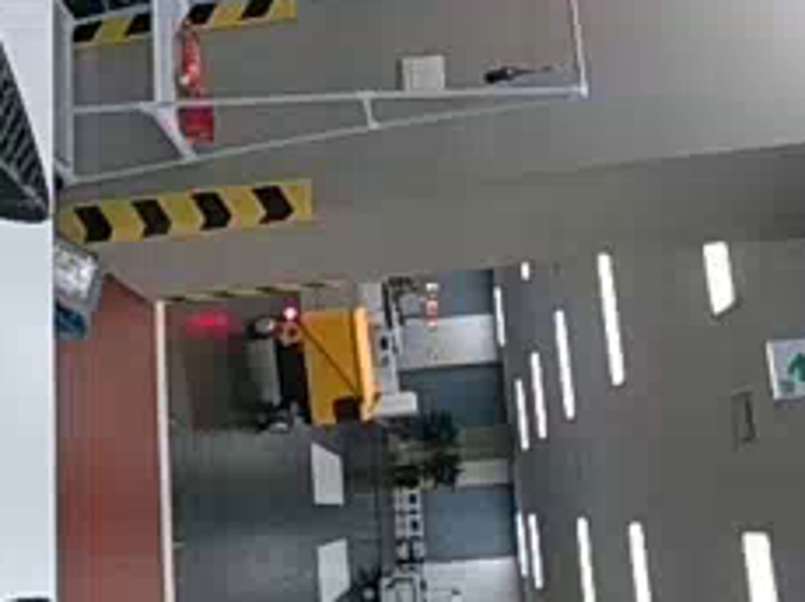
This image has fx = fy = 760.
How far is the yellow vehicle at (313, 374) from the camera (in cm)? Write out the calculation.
True span ~ 71.2 cm
Opposite edges: (306, 314), (319, 425)
Span in the image = sqrt((319 - 306)**2 + (425 - 314)**2) = 112 px
Distance = focal length * true span / span in the image = 760 * 71.2 / 112 = 483.1 cm
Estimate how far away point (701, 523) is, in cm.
470.3
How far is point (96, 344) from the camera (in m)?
2.622
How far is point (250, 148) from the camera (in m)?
2.195
